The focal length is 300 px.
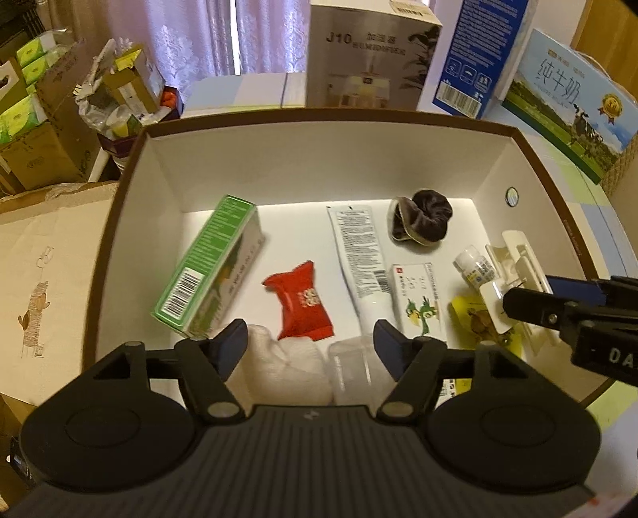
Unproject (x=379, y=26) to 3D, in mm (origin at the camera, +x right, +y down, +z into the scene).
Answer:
(66, -220, 221)

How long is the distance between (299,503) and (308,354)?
0.159 metres

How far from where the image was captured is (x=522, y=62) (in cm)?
37.5

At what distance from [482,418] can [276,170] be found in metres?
0.246

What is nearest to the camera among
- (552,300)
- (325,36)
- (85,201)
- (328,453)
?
(328,453)

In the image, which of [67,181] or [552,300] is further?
[67,181]

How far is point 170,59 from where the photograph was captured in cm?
106.6

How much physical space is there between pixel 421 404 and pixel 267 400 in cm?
13.3

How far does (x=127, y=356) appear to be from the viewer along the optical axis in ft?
0.258

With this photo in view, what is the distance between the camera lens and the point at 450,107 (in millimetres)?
420

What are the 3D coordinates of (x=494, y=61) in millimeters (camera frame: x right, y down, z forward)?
(270, -282, 308)

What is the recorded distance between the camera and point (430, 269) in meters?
0.248

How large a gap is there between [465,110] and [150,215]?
0.475 meters

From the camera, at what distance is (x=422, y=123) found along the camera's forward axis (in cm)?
22.0

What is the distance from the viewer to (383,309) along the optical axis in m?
0.228

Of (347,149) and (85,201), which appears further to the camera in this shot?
(85,201)

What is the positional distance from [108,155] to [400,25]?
3.278ft

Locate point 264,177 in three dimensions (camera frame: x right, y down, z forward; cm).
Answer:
(-4.3, -6.9, 26.4)

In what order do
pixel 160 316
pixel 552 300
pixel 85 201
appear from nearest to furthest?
pixel 552 300 < pixel 160 316 < pixel 85 201

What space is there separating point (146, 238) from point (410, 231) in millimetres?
224

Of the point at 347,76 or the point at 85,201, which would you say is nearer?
the point at 347,76

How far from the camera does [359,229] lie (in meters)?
0.285

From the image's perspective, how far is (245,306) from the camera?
251mm
